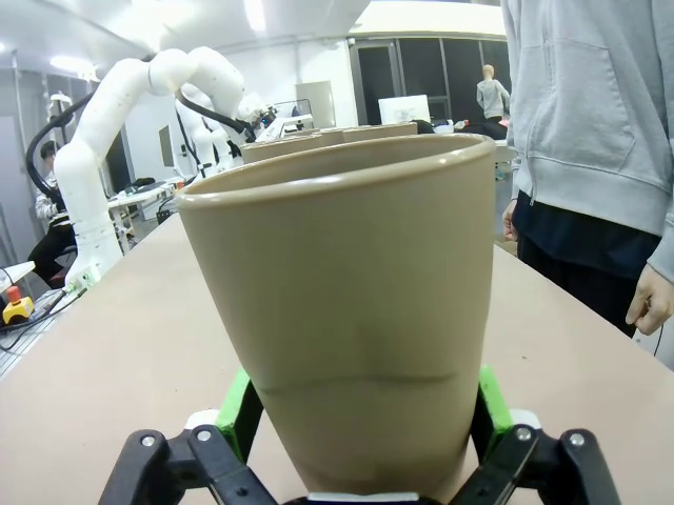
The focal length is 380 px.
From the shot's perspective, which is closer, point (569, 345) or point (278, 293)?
point (278, 293)

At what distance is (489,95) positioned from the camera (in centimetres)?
479.9

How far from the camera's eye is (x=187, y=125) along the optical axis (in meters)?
2.19

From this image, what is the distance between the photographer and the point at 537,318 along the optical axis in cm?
29.2

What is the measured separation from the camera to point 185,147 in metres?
2.50

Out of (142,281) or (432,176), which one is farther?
(142,281)

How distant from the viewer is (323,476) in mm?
96

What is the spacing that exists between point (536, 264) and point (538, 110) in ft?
0.94

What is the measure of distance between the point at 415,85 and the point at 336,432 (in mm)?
6106

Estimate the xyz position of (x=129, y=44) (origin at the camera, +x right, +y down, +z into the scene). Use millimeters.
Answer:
(-2771, -2938, 3899)

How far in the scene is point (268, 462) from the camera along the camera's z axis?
0.20m

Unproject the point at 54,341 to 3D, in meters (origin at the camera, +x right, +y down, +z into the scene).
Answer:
(-0.346, 0.093, 0.366)

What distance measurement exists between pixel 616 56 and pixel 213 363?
61.8 centimetres

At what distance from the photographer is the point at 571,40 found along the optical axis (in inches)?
15.86

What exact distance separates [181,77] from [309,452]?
999mm

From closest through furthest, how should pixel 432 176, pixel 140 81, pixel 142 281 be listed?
1. pixel 432 176
2. pixel 142 281
3. pixel 140 81

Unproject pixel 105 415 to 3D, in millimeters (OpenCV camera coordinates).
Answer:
(-181, 117, 242)

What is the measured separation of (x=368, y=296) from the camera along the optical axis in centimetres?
6.5

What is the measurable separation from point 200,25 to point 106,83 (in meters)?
4.39

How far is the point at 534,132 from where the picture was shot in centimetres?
51.5

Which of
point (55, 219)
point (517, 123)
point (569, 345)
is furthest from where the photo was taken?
point (55, 219)

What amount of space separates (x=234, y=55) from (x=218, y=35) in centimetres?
57.6

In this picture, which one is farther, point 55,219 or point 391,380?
point 55,219
